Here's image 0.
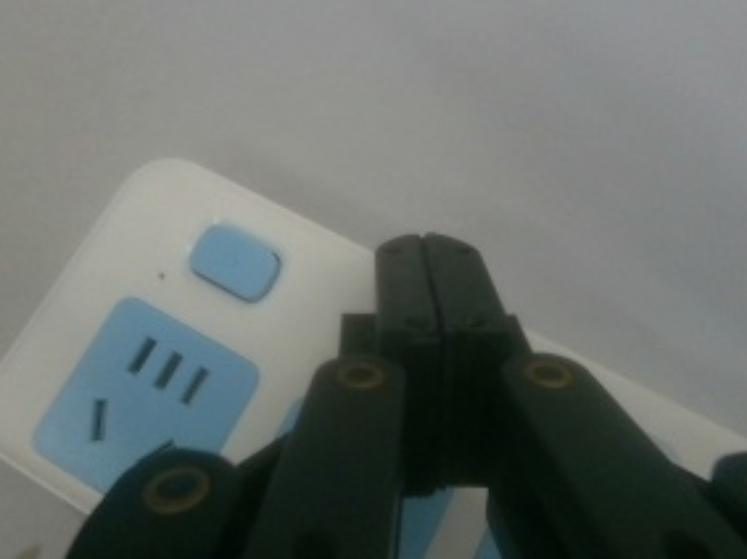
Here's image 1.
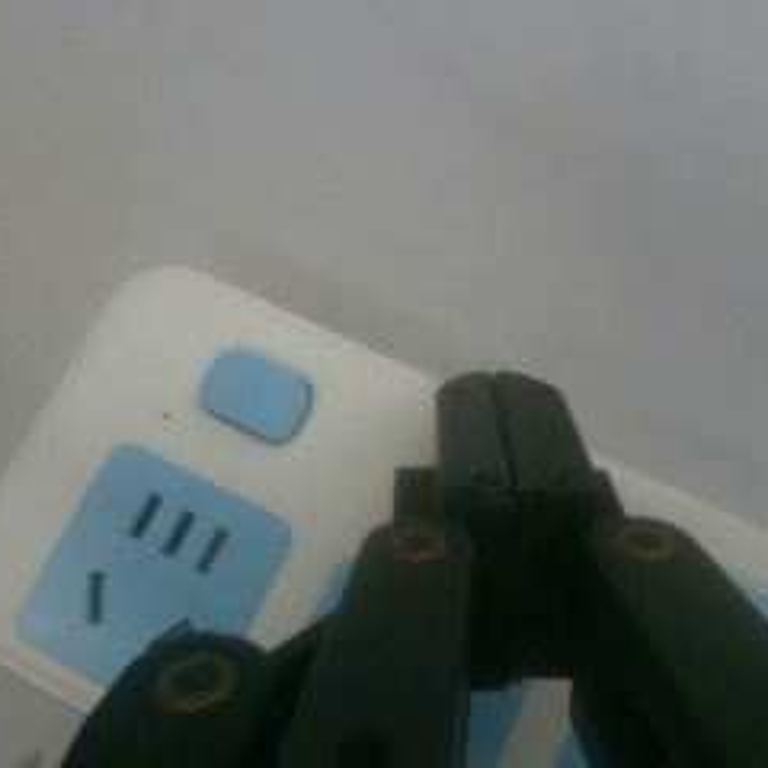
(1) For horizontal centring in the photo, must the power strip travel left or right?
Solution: right
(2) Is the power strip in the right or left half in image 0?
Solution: left
